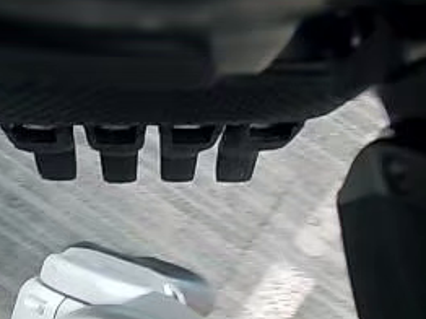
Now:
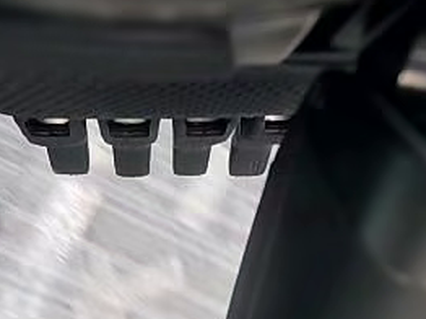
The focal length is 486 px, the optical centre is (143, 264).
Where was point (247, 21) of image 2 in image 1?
on the gripper
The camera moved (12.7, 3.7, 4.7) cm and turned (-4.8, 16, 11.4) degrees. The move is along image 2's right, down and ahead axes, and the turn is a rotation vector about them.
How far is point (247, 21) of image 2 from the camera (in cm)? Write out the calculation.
Match in image 1: it moves with the camera, so can't triangulate
Depth by eye ≈ 4.7 cm
